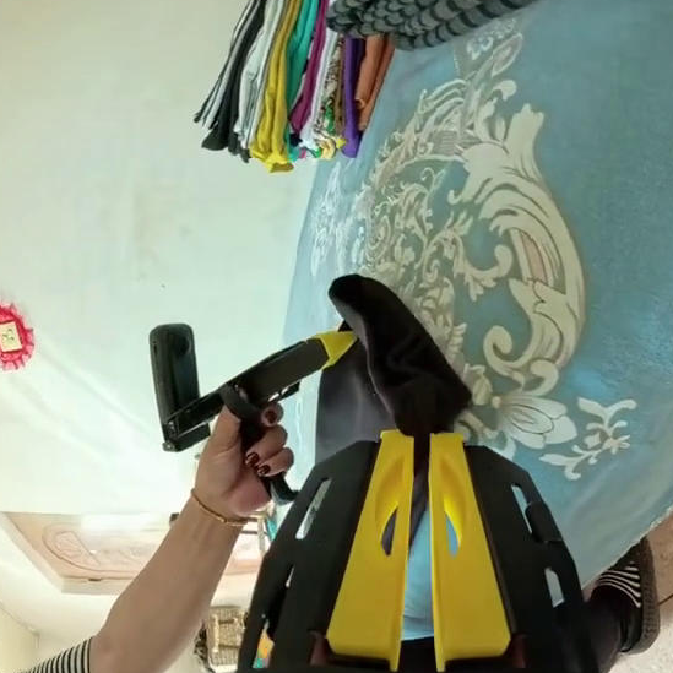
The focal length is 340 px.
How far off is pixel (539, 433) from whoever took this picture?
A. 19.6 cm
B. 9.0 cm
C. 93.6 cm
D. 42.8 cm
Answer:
A
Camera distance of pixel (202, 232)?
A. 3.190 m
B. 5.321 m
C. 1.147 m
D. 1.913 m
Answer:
C
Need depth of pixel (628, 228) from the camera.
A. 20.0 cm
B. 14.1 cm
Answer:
B
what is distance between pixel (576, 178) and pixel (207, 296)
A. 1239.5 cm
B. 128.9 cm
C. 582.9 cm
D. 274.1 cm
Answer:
B
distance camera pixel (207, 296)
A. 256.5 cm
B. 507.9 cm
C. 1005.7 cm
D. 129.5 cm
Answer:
D
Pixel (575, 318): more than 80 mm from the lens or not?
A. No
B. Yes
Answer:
B
